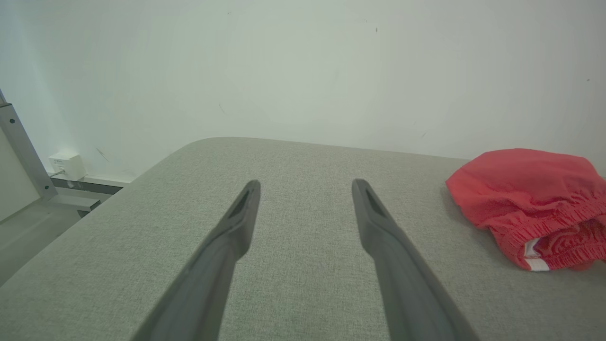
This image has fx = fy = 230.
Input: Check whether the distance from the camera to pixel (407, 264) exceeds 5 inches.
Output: No
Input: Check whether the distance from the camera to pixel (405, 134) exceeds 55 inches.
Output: No
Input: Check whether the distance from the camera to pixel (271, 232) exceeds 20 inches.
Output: No
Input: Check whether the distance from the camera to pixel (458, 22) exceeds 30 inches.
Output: No
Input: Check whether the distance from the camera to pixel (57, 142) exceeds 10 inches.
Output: Yes
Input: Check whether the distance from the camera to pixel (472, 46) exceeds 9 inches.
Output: Yes
